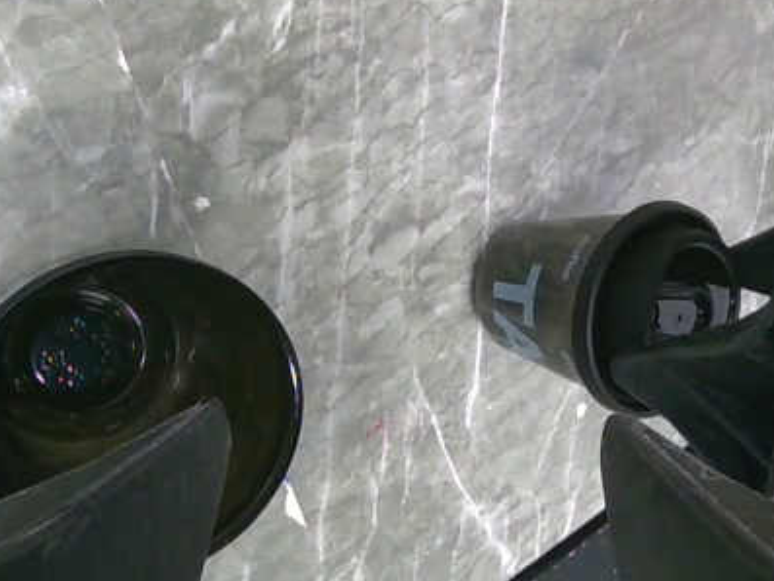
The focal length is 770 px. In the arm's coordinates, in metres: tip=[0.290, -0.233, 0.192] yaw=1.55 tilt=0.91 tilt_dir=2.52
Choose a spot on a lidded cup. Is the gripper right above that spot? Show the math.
Lidded cup: at (539, 297)
Spot straight below the gripper: (195, 333)
Offset right in the picture: about 0.142 m
Offset up in the picture: about 0.005 m
Picture right, in the arm's axes = (cos(yaw), sin(yaw)) = (cos(1.55), sin(1.55)) = (0.021, 1.000)
Picture up, in the arm's axes = (-sin(yaw), cos(yaw)) = (-1.000, 0.021)
Move = offset right * picture right + offset up * picture up = 0.142 * (0.021, 1.000) + 0.005 * (-1.000, 0.021) = (-0.002, 0.142) m
Target = tip + move = (0.290, -0.233) + (-0.002, 0.142) = (0.288, -0.091) m
Distance to move = sqrt((-0.002)^2 + 0.142^2) = 0.142 m
Lined up (within 0.02 m)? 0.142 >= 0.02, so no
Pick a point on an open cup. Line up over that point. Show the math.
Open cup: at (114, 375)
Spot straight below the gripper: (195, 333)
Offset right in the picture: about -0.019 m
Offset up in the picture: about -0.019 m
Picture right, in the arm's axes = (cos(yaw), sin(yaw)) = (cos(1.55), sin(1.55)) = (0.021, 1.000)
Picture up, in the arm's axes = (-sin(yaw), cos(yaw)) = (-1.000, 0.021)
Move = offset right * picture right + offset up * picture up = -0.019 * (0.021, 1.000) + (-0.019) * (-1.000, 0.021) = (0.019, -0.019) m
Target = tip + move = (0.290, -0.233) + (0.019, -0.019) = (0.309, -0.252) m
Distance to move = sqrt(0.019^2 + (-0.019)^2) = 0.027 m
Lined up already (within 0.02 m)? 0.027 >= 0.02, so no
